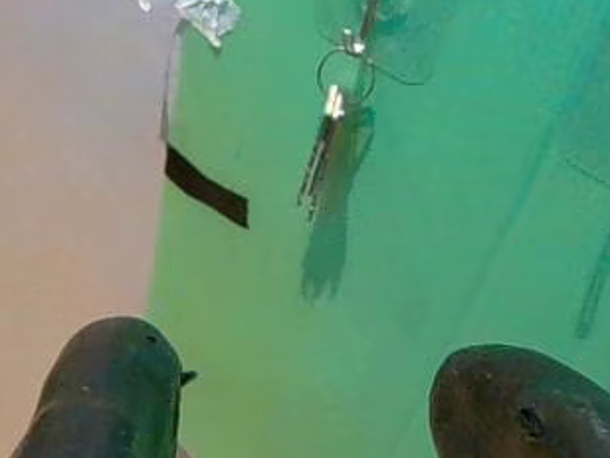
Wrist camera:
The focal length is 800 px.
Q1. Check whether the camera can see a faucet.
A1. no

Q2. Work out whether pixel (555, 173) or the small key at (323, 149) is the more distant one.
A2. the small key at (323, 149)

